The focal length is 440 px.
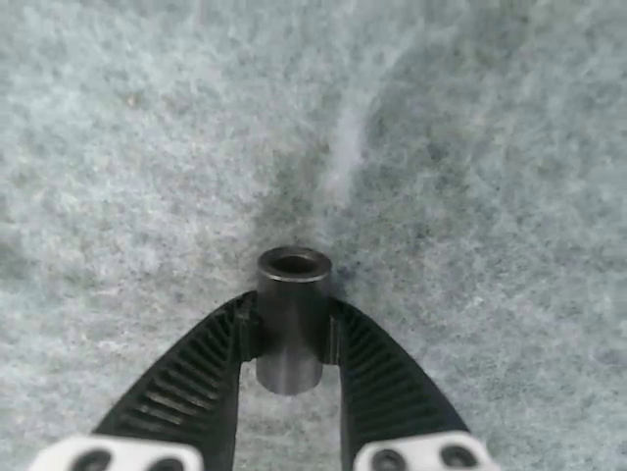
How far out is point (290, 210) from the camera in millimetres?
117

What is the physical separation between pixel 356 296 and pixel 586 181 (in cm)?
6.6

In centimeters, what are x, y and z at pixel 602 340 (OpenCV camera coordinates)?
(8.5, 3.1, 12.9)

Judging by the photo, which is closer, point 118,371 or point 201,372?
point 201,372

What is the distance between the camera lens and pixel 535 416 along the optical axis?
139 millimetres

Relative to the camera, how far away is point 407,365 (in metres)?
0.098

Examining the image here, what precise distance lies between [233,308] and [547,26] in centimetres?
10.0

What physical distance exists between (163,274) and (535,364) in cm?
11.2

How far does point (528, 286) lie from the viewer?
12.3cm

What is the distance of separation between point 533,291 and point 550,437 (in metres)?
0.054

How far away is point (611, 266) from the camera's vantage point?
12.0cm

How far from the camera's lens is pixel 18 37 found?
0.341 feet

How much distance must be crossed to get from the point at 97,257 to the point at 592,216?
133mm

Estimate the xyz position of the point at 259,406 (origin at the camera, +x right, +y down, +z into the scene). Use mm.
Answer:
(-16, 55, 140)

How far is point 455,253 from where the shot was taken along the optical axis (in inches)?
4.73

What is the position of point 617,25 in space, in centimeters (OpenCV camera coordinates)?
(6.9, -4.7, 9.9)

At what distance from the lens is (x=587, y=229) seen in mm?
117

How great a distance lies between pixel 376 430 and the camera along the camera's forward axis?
0.081 metres
